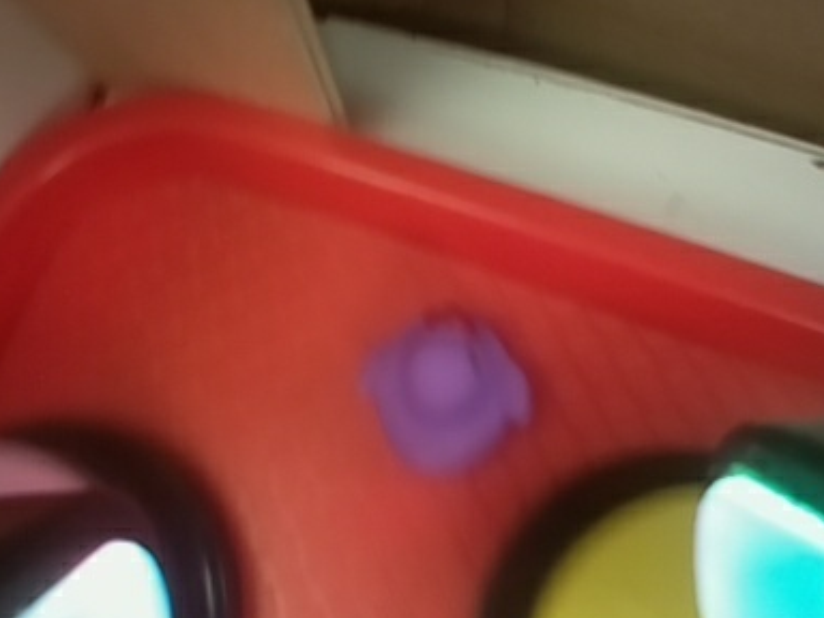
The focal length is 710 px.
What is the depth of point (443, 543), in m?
0.15
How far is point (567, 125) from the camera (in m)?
0.18
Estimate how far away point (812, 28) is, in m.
0.17
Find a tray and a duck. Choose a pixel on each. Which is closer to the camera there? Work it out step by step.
Tray: at (217, 314), depth ≈ 16.7 cm
Duck: at (447, 389), depth ≈ 13.8 cm
Compare the depths: 13.8 < 16.7
Closer: duck
